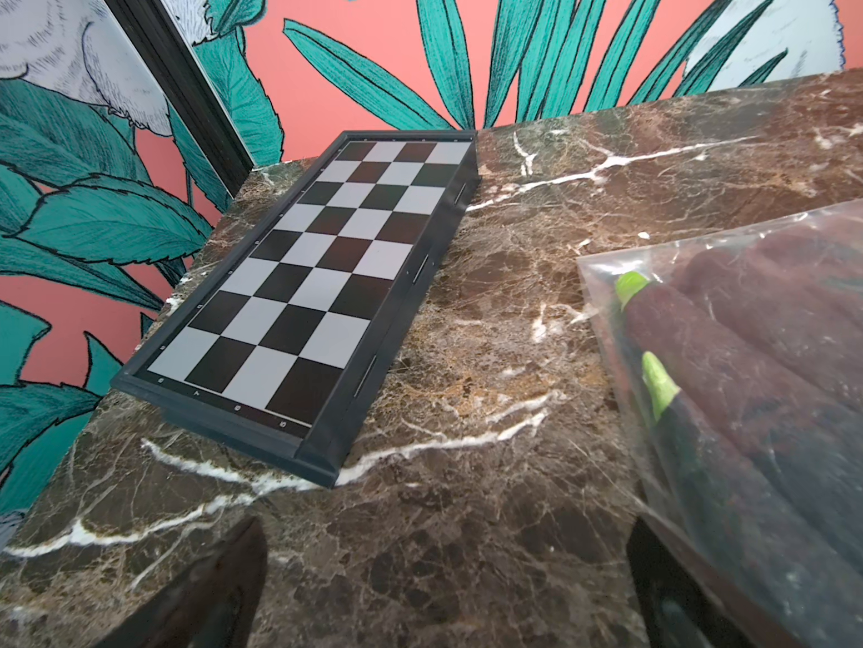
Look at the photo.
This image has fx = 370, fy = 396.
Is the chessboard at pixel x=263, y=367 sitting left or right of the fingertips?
Going by the photo, left.

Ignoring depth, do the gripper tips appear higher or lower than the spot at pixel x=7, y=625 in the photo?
The gripper tips are higher in the photo.

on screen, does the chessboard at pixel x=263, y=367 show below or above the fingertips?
The chessboard at pixel x=263, y=367 appears above the fingertips in the picture.

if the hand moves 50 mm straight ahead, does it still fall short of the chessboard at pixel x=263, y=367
Yes

